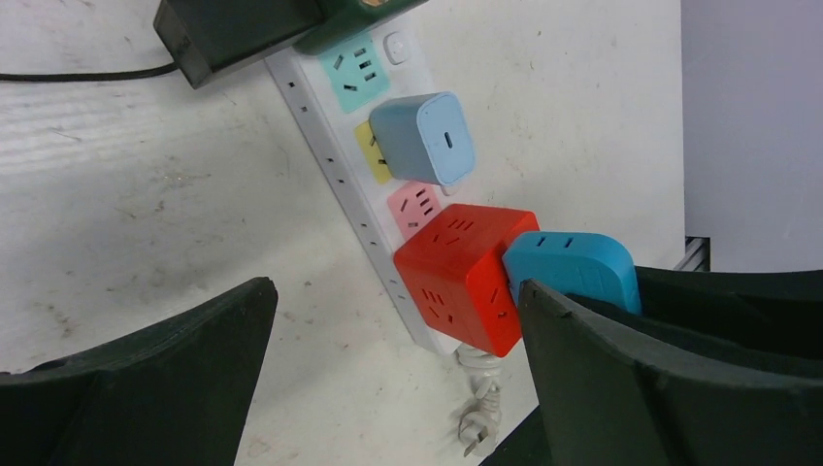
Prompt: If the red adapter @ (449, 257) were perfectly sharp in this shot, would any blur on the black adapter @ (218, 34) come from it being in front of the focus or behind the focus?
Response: in front of the focus

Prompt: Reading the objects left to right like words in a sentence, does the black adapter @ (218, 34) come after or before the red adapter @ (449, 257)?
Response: before

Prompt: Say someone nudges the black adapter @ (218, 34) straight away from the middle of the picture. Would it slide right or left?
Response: left

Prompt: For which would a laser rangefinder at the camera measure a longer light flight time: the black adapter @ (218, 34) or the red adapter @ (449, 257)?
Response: the red adapter

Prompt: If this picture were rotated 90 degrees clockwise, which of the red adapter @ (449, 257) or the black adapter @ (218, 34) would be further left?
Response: the red adapter

